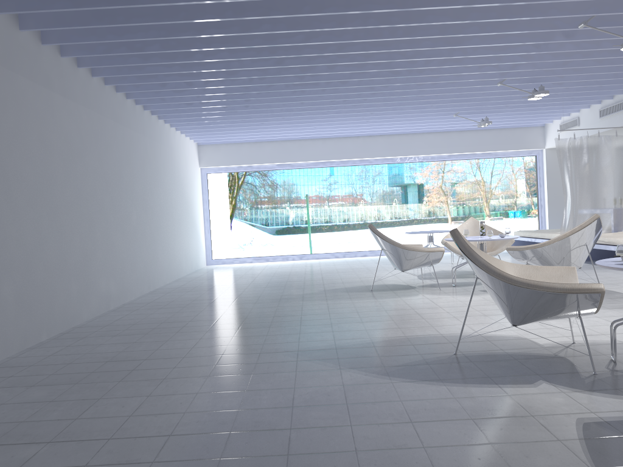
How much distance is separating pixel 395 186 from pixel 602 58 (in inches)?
271

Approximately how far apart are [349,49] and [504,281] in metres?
3.27

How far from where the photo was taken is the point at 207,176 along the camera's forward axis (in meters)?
11.1

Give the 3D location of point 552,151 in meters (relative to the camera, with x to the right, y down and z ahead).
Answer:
(4.87, -1.65, 10.90)

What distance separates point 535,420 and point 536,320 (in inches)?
32.4

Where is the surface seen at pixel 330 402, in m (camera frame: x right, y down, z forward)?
(0.09, 0.79, 2.53)

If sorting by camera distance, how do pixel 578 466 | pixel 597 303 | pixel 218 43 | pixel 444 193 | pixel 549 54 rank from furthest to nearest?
1. pixel 444 193
2. pixel 549 54
3. pixel 218 43
4. pixel 597 303
5. pixel 578 466

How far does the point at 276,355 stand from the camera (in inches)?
136

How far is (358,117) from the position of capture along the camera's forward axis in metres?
8.76

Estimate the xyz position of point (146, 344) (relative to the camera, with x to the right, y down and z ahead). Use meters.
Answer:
(-1.22, 0.82, 3.98)

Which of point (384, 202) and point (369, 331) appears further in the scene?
point (384, 202)

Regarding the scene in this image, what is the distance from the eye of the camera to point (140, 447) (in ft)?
6.99

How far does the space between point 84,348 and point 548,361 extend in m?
3.13

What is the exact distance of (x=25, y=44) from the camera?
4.30 meters

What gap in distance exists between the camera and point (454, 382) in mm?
2711

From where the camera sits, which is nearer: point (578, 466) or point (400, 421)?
point (578, 466)

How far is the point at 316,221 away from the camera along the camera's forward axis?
41.7ft

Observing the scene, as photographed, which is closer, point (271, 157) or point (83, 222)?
point (83, 222)

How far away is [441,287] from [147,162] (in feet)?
13.9

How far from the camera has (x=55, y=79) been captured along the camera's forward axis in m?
4.78

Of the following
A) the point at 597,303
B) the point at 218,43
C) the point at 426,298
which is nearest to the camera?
the point at 597,303

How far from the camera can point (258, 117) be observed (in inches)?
331

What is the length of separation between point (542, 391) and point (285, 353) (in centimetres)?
158
